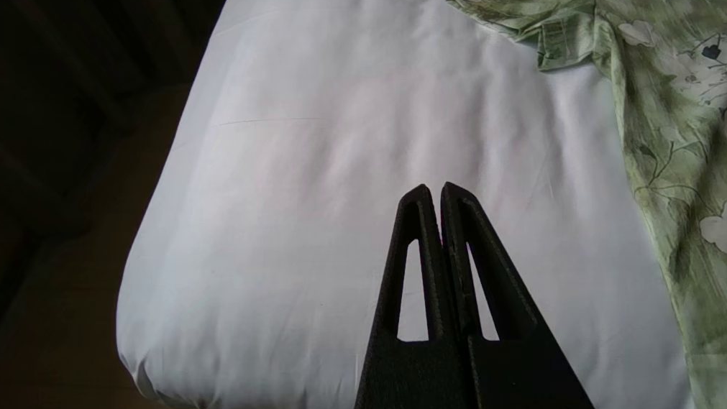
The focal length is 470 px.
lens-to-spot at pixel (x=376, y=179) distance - 366mm
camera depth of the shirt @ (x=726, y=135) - 364mm
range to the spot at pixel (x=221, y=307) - 317mm
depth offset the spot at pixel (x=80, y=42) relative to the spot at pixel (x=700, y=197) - 920mm
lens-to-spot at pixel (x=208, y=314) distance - 316mm
